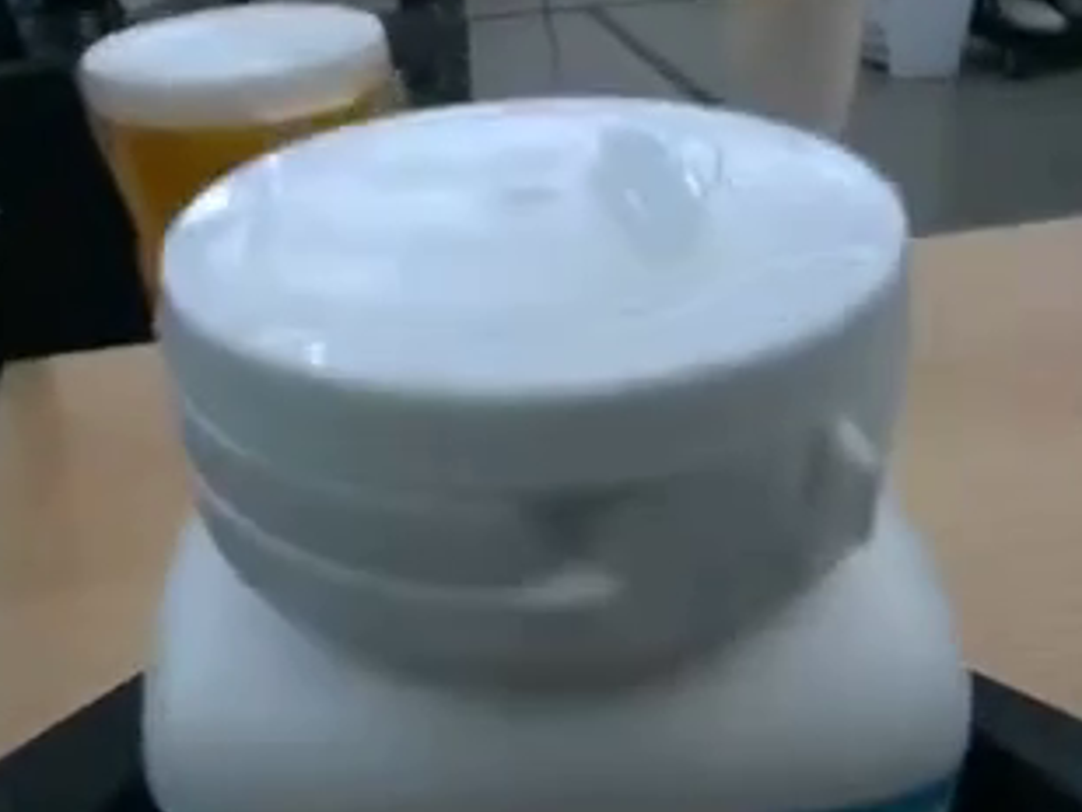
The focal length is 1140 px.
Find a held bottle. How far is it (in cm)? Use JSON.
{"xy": [558, 652], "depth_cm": 6.3}
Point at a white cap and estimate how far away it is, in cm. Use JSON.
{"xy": [544, 547], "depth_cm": 6.0}
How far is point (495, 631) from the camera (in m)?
0.06
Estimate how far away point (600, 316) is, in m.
0.06
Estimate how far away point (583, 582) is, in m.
0.06
